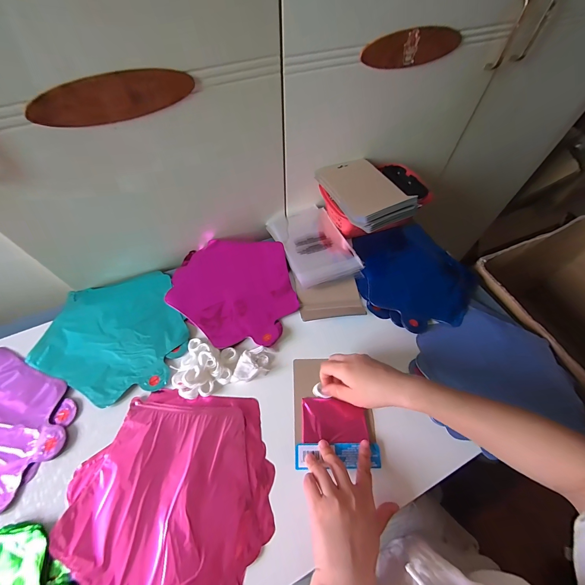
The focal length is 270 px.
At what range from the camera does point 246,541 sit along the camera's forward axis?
1.041 ft

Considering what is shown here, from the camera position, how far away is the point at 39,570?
0.30 metres

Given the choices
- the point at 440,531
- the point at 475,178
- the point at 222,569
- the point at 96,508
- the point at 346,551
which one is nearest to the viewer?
the point at 346,551

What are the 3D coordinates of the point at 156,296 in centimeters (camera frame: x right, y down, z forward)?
(-25.7, 0.8, 50.5)

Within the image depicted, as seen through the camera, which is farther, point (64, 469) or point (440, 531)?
point (440, 531)

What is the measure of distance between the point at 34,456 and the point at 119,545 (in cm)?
17.1

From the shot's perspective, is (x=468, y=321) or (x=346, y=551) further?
(x=468, y=321)

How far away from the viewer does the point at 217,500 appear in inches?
13.22

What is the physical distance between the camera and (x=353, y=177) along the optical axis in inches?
22.05

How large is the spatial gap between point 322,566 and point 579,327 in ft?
3.56

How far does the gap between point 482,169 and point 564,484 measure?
3.444ft

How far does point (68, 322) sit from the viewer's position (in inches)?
18.88

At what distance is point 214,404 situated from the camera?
40.0 centimetres

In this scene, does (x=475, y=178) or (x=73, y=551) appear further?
(x=475, y=178)

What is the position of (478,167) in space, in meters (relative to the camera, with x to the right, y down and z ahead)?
(0.685, -0.461, 0.987)

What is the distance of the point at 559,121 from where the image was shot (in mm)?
793

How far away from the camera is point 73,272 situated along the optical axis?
514 millimetres

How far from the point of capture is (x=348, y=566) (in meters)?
0.26

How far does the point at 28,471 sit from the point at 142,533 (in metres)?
0.18

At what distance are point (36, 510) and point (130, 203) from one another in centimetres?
51.6

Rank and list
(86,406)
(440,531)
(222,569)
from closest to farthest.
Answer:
(222,569) → (86,406) → (440,531)

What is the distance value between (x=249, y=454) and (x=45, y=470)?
273 mm

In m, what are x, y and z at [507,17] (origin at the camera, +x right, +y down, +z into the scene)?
(0.376, -0.482, 0.469)
